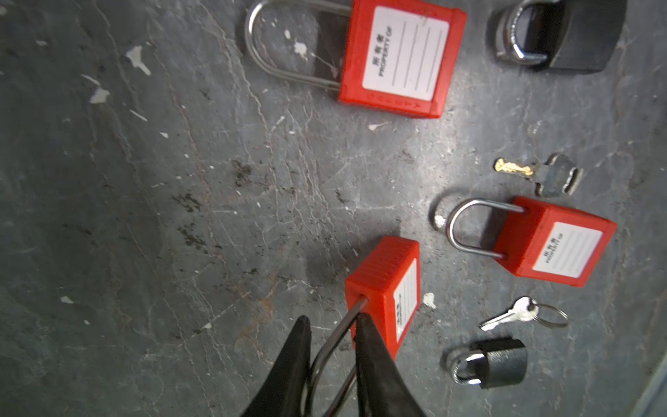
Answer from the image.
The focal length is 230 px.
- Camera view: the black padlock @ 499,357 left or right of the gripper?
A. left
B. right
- B
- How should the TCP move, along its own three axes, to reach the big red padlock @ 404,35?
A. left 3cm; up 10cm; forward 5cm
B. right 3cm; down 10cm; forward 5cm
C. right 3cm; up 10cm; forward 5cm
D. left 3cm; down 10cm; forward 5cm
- C
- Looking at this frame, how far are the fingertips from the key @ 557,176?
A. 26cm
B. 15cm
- B
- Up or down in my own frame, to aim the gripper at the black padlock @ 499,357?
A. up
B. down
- B
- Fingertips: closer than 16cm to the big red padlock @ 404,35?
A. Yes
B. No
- A
